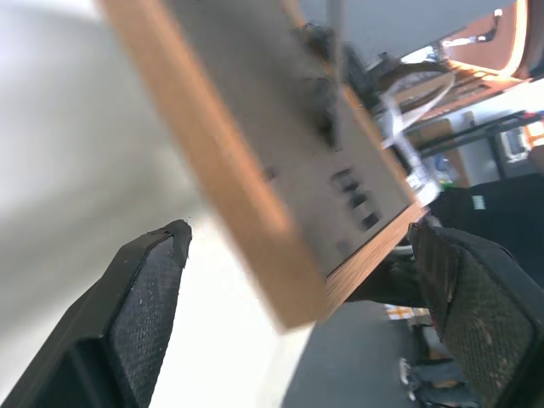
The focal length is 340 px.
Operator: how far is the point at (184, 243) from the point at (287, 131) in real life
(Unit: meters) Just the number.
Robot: 0.058
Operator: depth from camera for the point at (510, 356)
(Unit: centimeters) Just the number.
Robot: 6.1
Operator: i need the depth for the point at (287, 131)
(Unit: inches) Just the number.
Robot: 5.0
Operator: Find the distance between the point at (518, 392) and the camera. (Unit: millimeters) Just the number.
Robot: 62
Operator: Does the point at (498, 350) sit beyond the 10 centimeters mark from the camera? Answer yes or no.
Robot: No.
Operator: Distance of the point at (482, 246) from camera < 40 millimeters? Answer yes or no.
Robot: No.
